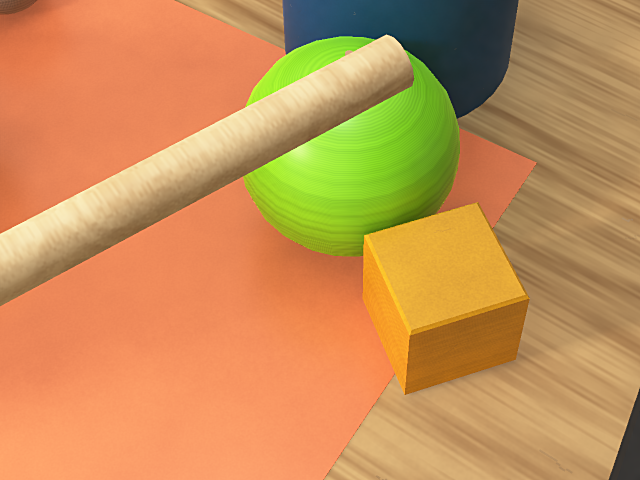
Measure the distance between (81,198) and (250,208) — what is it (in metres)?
0.251

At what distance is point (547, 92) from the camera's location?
1.538ft

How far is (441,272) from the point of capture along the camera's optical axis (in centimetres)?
37.3

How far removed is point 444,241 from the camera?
379 mm

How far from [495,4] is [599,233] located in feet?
0.292

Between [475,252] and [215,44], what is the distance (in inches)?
6.48

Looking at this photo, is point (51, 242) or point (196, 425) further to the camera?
point (196, 425)

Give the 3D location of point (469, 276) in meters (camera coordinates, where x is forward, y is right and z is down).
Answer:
(0.372, 0.046, 0.011)

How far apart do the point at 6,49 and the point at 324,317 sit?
7.14 inches

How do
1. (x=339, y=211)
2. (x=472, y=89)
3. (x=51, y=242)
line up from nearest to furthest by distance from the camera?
(x=51, y=242) < (x=339, y=211) < (x=472, y=89)

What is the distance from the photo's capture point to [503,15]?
434 millimetres

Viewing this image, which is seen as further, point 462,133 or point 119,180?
point 462,133

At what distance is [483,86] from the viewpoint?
1.497 feet

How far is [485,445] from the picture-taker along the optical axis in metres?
0.382

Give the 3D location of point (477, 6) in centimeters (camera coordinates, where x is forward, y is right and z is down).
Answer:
(41.6, 5.4, -8.0)

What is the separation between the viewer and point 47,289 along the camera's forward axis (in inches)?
16.49

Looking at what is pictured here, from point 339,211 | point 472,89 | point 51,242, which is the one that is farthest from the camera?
point 472,89

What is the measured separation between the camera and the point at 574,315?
0.409m

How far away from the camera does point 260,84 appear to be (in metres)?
0.397

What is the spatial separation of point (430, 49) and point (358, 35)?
0.085 feet

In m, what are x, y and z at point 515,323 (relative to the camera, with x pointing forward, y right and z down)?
(0.378, 0.061, 0.026)
